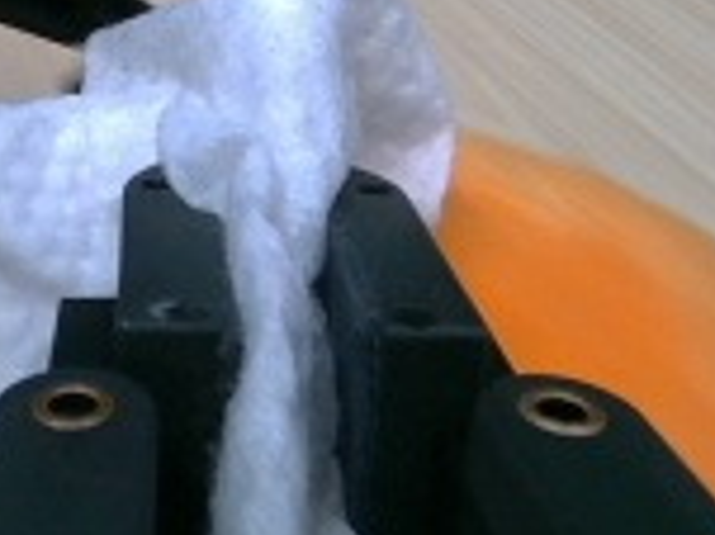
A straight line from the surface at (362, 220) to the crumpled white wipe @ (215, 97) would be 24 mm long.
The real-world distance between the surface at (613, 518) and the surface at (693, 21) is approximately 301 mm.
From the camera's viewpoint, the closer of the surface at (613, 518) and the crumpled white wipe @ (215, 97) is the surface at (613, 518).
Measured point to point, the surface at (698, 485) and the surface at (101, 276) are 59 mm apart.
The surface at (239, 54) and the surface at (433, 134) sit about 38 mm from each other.
